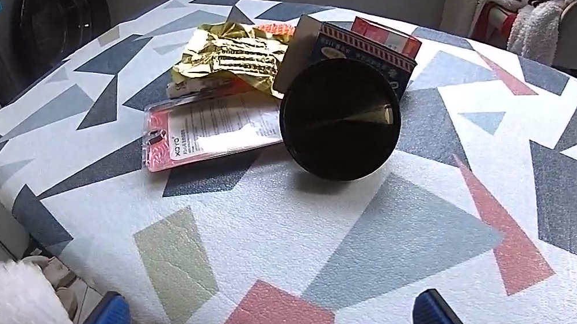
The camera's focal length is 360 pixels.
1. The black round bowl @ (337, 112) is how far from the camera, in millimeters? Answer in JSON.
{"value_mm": 258}
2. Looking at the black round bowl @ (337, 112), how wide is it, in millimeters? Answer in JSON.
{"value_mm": 92}
